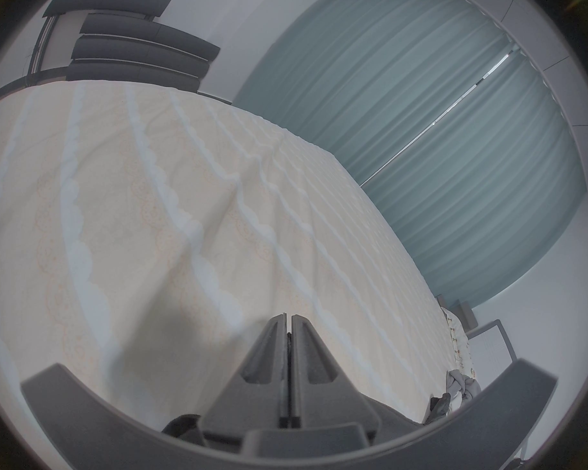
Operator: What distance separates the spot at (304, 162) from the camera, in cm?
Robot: 43.3 cm
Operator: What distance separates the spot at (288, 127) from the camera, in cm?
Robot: 143.0 cm
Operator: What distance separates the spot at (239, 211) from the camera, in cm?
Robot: 15.9 cm
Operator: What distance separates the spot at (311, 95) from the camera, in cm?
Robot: 123.5 cm
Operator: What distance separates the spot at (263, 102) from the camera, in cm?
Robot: 145.8 cm
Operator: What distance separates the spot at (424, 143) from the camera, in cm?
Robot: 98.5 cm
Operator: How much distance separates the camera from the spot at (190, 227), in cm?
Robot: 11.3 cm
